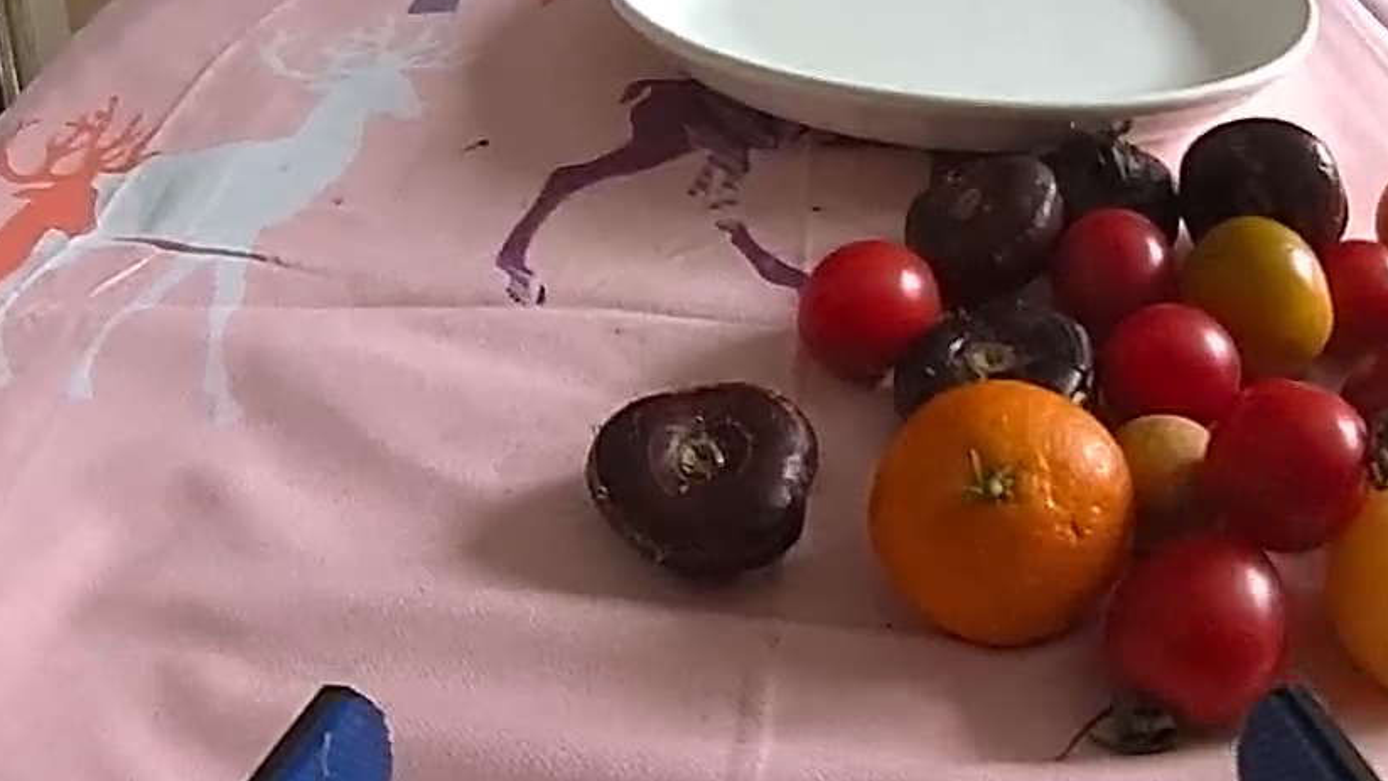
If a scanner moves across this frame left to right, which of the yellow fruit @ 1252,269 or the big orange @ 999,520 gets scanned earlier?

the big orange

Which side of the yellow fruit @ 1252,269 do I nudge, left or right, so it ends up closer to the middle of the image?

right

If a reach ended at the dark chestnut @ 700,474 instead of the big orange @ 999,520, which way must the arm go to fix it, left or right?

right

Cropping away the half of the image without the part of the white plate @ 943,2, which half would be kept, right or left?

right

